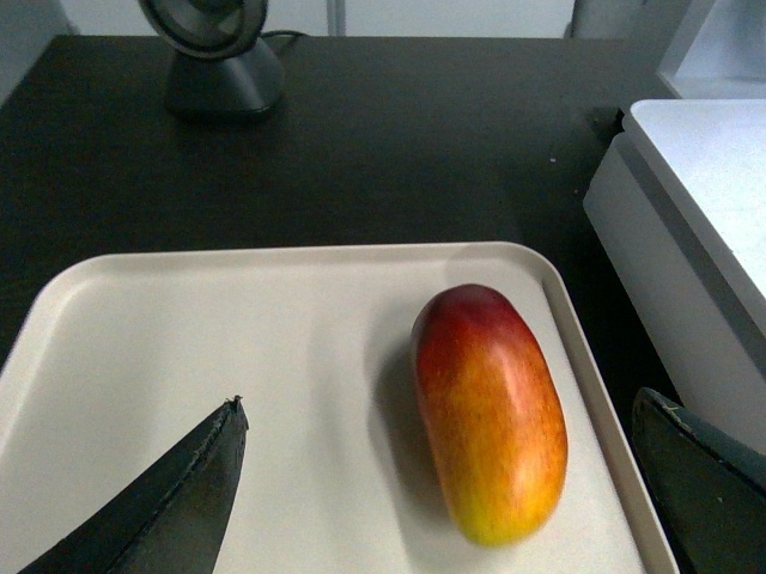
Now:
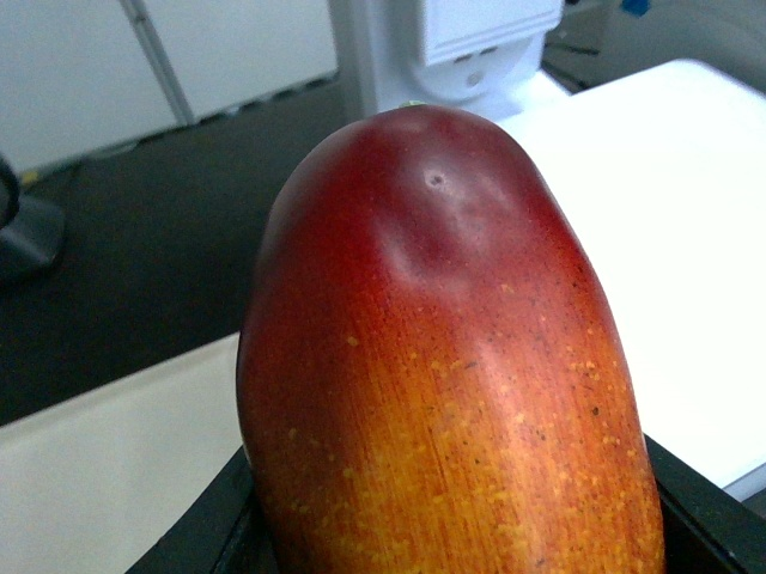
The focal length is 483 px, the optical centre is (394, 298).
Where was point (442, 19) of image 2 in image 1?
out of view
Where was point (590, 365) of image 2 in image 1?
moved
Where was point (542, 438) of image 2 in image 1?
moved
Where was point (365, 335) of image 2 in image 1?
moved
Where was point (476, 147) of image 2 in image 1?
moved
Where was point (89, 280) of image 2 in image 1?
[303, 140]
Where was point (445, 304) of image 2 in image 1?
moved
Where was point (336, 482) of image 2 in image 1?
moved
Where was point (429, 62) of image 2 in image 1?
out of view
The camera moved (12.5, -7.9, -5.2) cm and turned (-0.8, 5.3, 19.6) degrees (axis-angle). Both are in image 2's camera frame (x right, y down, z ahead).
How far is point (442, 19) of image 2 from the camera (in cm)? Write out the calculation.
In image 1: out of view, so can't triangulate
Depth by eye: about 33.7 cm
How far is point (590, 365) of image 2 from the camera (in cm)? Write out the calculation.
In image 1: it moved, so can't triangulate
Depth by eye: about 6.5 cm
